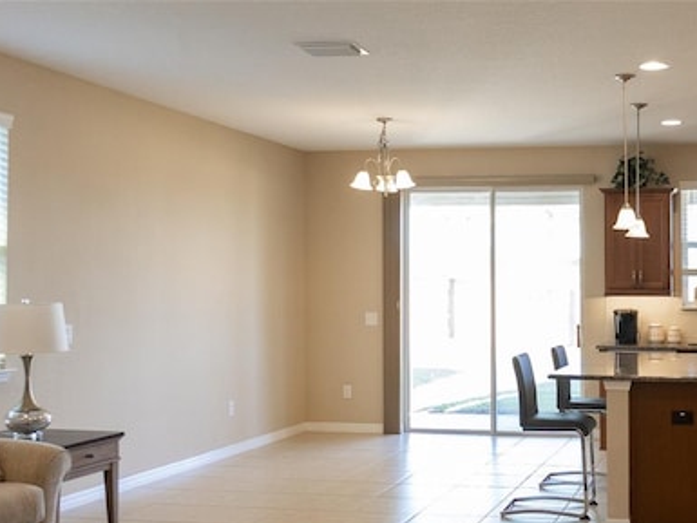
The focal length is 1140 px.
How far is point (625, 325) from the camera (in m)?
9.930
